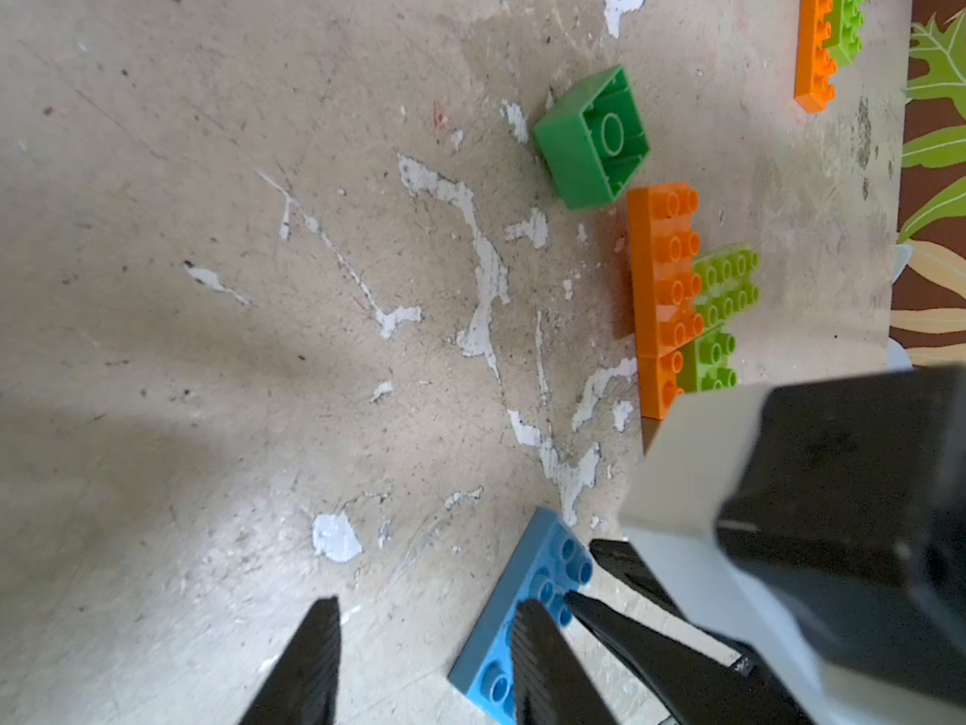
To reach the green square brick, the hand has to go right.
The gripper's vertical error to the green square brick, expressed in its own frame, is 68 millimeters up.
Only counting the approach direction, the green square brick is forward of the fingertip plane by 120 millimeters.
